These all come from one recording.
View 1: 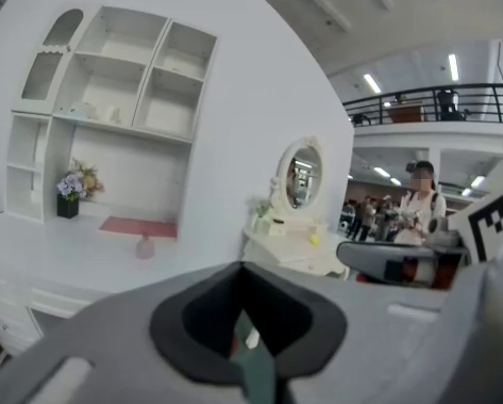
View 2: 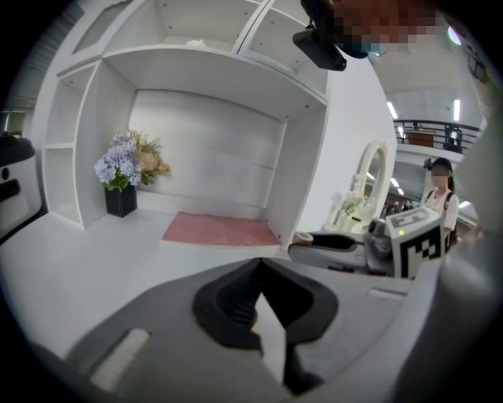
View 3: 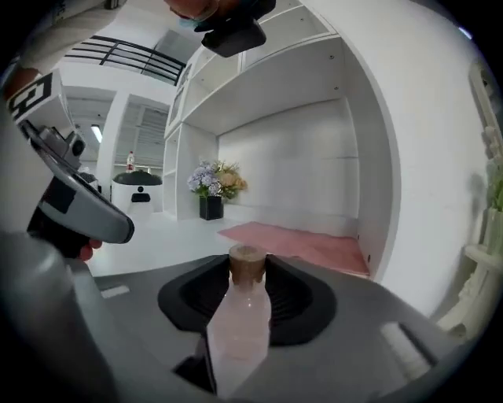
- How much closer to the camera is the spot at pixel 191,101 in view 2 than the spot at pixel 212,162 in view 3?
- 29.5 cm
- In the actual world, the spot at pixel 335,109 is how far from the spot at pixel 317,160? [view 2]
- 55.9 cm
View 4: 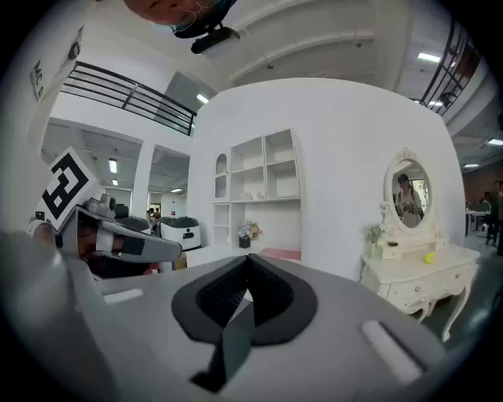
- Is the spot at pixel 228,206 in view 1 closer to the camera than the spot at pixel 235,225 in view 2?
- nope
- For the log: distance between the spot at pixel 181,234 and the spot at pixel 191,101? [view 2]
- 48.1 cm
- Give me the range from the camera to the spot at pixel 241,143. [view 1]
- 104.3 cm
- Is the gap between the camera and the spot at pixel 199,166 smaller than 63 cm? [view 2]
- yep
